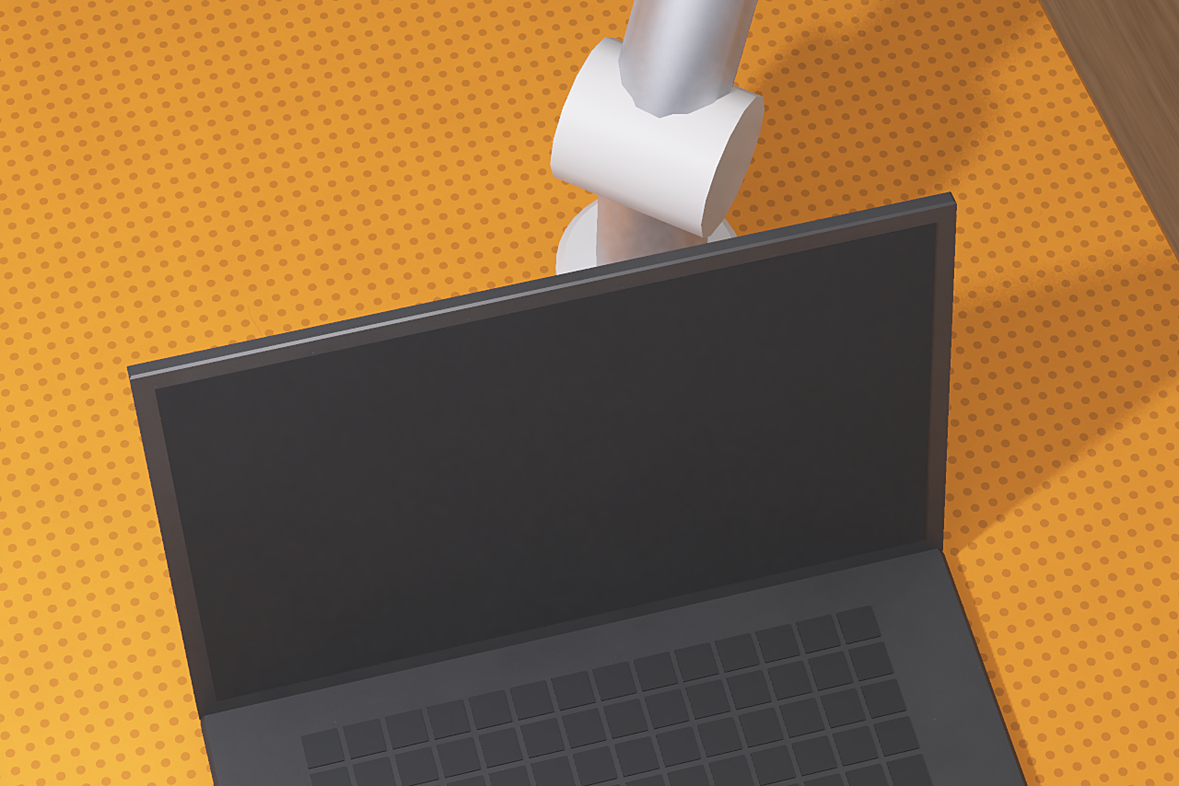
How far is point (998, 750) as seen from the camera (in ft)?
4.822

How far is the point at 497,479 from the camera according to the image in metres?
1.415

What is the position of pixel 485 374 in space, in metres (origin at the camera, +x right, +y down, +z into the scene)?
(-0.043, -0.008, 1.370)

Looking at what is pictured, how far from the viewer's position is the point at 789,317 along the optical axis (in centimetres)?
139.3

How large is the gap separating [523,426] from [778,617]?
6.97 inches

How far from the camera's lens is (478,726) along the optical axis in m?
1.470

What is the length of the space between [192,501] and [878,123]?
0.454 m

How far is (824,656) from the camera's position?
4.891ft

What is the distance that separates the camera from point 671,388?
1.404m

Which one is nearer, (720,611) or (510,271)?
(720,611)

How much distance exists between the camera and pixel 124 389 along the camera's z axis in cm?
157.1

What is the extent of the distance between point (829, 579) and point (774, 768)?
0.098m

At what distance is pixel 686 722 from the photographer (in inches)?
58.04

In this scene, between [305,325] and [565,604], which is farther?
[305,325]

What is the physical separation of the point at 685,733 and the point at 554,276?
23.8cm

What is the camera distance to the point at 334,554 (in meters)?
1.421

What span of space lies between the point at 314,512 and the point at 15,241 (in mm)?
295

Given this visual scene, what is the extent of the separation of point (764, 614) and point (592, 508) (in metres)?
0.110

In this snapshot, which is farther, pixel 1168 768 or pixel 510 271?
pixel 510 271

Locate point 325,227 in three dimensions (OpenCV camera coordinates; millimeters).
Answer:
(-129, -81, 1620)

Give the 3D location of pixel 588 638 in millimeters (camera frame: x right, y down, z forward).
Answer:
(-1, 110, 1495)
